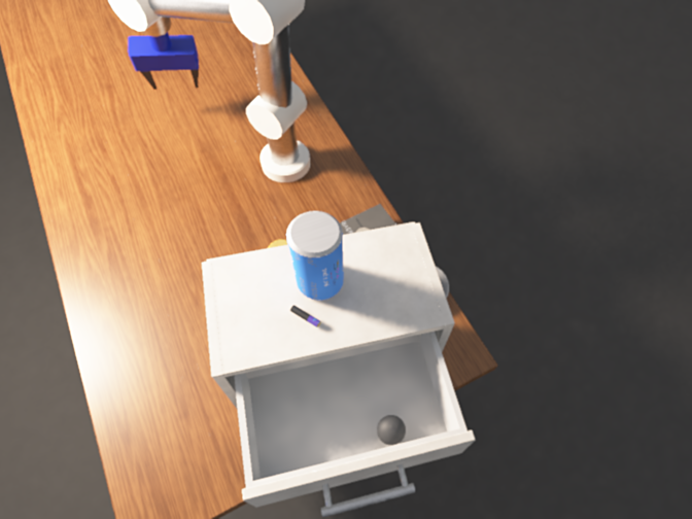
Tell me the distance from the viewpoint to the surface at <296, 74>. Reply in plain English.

142.1 centimetres from the camera.

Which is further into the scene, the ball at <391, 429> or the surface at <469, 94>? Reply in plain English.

Looks like the surface at <469, 94>.

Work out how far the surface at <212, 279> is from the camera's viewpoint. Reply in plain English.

Depth: 70.5 centimetres.

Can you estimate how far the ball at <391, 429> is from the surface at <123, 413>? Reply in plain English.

The distance is about 55.3 centimetres.

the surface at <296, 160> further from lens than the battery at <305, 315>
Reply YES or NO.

YES

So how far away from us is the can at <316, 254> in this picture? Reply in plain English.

Around 58.4 centimetres.

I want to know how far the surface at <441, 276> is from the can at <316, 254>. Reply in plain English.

53.7 centimetres or so.

